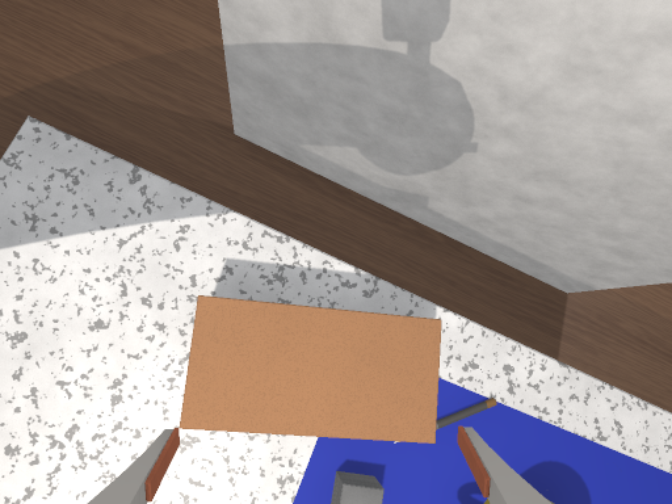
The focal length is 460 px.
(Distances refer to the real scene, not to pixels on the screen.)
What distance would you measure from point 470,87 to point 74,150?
52.9 cm

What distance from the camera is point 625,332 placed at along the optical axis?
53.20 inches

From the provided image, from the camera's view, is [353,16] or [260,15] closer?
[353,16]

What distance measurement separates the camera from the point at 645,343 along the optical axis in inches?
53.41

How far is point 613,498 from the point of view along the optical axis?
1.459 feet

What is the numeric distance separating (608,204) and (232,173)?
870mm

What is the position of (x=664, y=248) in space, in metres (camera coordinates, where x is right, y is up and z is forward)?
(0.625, 0.006, 0.880)

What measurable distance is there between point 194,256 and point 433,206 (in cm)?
83.2

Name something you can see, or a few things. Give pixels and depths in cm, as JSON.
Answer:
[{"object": "block", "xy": [356, 488], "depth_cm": 37.4}, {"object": "box", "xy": [311, 372], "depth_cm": 33.3}, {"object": "pen", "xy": [465, 414], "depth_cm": 42.6}]

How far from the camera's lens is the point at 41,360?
15.06 inches

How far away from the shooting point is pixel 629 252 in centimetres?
95.4

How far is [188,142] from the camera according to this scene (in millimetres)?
1225

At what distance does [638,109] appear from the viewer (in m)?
0.59

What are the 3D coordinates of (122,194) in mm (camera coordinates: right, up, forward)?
(-190, 51, 413)

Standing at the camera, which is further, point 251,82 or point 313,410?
point 251,82

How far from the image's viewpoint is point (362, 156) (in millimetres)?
1051

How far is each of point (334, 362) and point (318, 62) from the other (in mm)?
596

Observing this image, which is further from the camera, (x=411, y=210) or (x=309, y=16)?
(x=411, y=210)
